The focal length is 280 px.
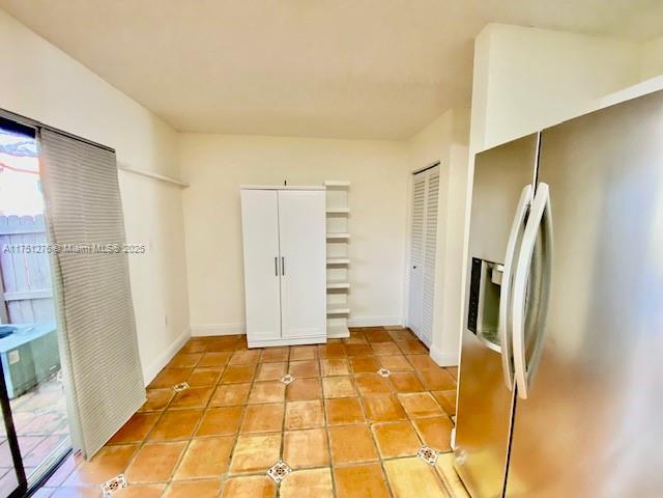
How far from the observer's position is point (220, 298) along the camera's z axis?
346cm

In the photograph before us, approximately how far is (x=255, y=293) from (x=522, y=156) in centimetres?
272

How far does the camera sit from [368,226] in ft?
11.8

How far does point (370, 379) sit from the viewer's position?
8.33ft

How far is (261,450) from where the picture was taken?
176 cm

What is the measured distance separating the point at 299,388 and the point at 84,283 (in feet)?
5.67

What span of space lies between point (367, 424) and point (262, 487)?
777 millimetres

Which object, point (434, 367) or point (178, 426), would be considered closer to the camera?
point (178, 426)

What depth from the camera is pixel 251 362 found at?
2848 millimetres

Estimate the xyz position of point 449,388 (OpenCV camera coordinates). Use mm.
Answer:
(1005, 1192, 2387)

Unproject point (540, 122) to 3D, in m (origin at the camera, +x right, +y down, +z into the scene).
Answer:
(1.13, -0.68, 1.52)

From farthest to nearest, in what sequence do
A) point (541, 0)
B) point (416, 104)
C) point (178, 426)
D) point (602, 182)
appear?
point (416, 104), point (178, 426), point (541, 0), point (602, 182)

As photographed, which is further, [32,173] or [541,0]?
[32,173]

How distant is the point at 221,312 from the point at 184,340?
0.49 metres

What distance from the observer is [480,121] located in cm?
152

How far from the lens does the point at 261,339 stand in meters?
3.16

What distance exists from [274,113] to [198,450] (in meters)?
2.69

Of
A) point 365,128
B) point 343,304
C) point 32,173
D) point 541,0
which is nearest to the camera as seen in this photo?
point 541,0

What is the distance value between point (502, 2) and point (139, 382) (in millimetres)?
3229

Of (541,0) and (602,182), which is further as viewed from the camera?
(541,0)

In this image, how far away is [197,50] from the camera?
1.64 metres

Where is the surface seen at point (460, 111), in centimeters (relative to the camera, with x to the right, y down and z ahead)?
(115, -122, 249)

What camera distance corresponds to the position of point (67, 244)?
156 centimetres
